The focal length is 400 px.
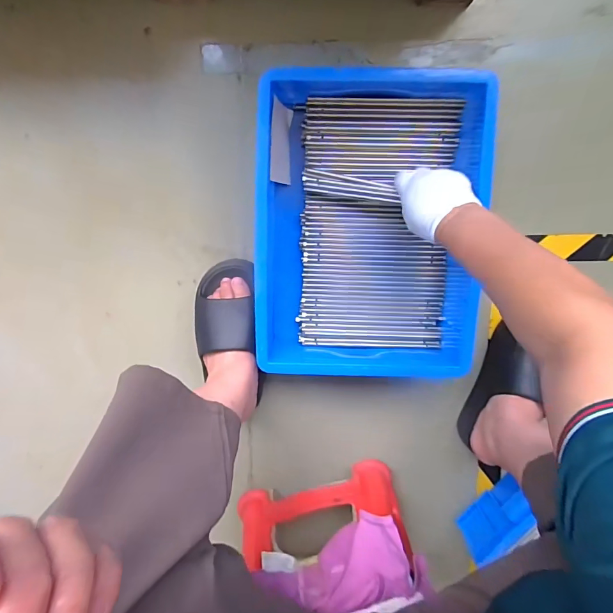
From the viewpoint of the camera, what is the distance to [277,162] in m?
0.609

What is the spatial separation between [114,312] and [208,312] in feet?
0.655

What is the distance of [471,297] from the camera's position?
58.1cm

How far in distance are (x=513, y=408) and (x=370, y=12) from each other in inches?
25.35

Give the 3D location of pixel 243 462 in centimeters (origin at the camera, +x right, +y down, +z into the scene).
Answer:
(-11.6, 28.2, 73.1)

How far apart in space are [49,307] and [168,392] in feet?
1.353

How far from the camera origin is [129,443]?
0.345 metres

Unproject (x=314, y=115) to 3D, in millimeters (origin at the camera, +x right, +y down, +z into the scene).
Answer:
(11, -282, 574)

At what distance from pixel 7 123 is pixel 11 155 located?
0.159 ft

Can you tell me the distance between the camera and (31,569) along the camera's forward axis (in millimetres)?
123

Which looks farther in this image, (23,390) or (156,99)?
(23,390)

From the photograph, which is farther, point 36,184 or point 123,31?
point 36,184

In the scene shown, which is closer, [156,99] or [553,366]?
[553,366]

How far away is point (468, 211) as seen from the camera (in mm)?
478

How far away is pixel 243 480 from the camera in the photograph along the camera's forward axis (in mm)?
734

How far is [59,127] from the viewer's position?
0.611m

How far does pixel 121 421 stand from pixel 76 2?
2.043 ft

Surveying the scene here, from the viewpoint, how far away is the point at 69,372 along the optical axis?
68.9 cm

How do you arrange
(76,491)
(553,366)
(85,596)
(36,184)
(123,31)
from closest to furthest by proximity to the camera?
(85,596)
(76,491)
(553,366)
(123,31)
(36,184)

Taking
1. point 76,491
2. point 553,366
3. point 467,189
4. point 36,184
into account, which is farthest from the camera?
point 36,184

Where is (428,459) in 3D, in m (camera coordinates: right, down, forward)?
(0.224, 0.281, 0.760)

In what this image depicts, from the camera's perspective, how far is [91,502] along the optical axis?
0.287 metres

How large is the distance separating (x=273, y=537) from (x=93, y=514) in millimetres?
416
